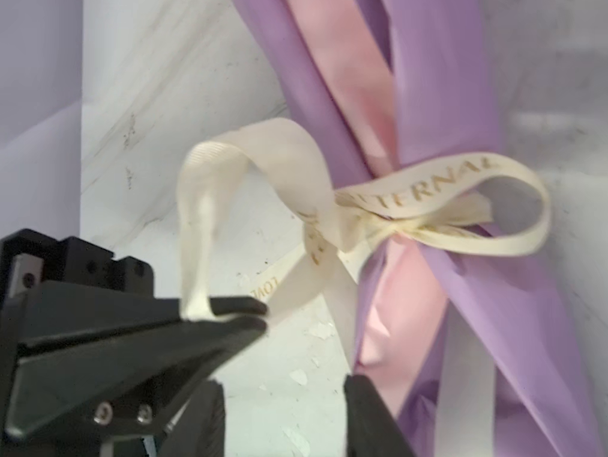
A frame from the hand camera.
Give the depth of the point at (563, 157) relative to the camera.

The camera is 19.2 cm from the point at (563, 157).

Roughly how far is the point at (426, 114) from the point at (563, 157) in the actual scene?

~8.2 cm

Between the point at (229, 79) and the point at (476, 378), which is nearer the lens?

It's the point at (476, 378).

